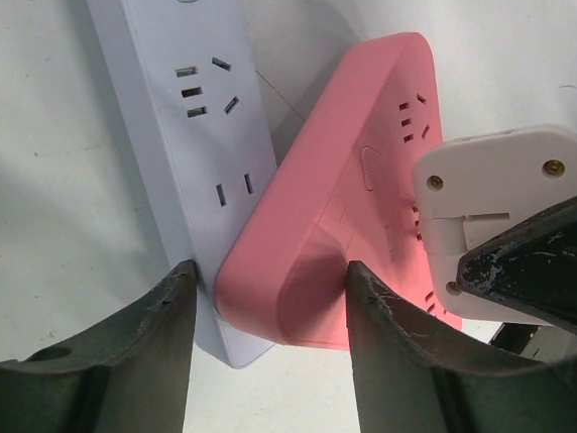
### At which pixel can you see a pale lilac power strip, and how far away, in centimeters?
(193, 106), 13.6 cm

